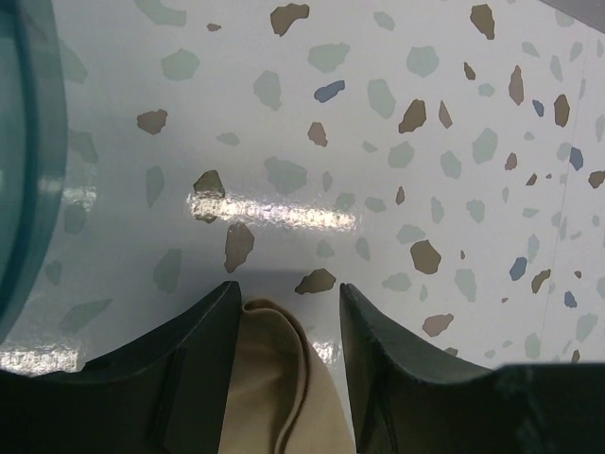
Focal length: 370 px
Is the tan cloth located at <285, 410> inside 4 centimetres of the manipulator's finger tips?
no
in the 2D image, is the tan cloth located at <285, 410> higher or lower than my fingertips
lower
